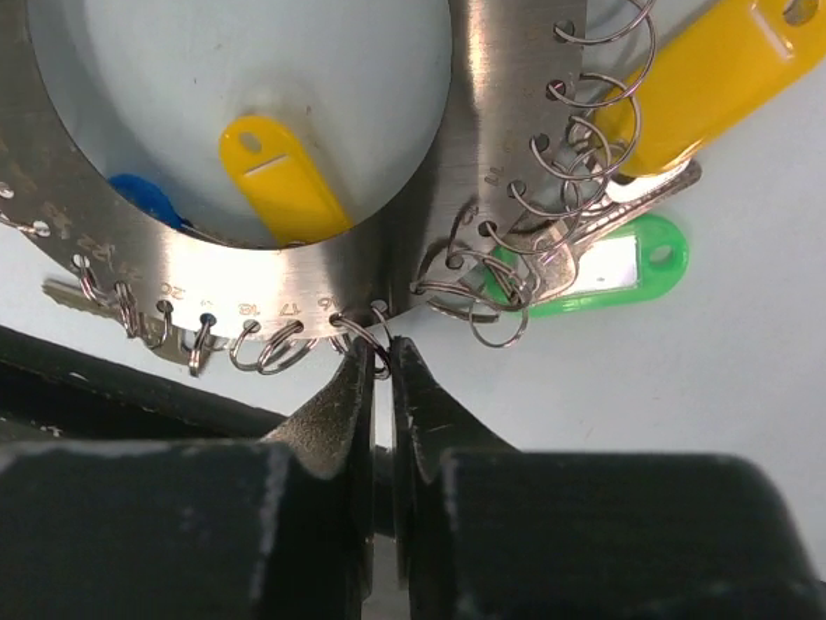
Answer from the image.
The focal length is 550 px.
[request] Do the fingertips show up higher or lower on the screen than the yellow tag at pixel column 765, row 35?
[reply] In the camera image, the fingertips appear lower than the yellow tag at pixel column 765, row 35.
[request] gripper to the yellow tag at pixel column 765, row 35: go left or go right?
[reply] From what I can see, right.
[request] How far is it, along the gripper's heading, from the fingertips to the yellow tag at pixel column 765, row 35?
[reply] Roughly 25 millimeters.
